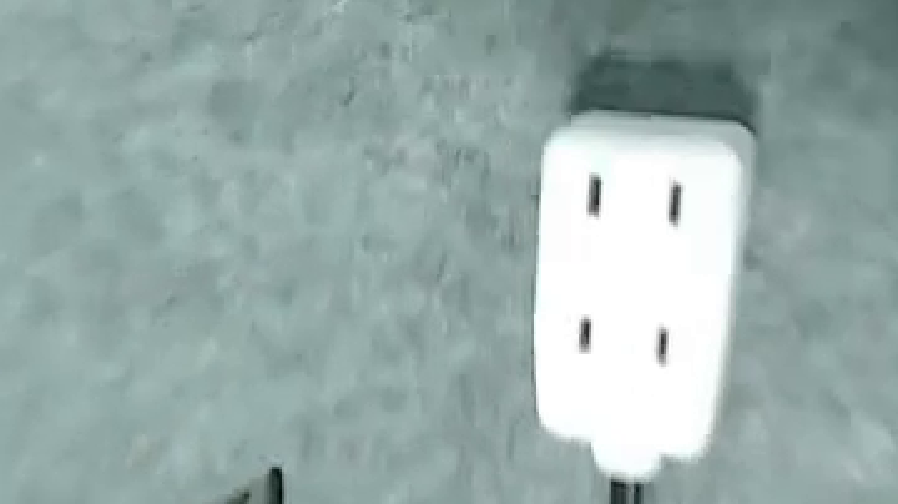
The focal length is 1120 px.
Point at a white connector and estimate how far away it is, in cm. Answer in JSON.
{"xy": [642, 190], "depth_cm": 17.3}
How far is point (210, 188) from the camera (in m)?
0.230
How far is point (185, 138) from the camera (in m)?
0.229
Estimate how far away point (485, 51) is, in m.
0.198
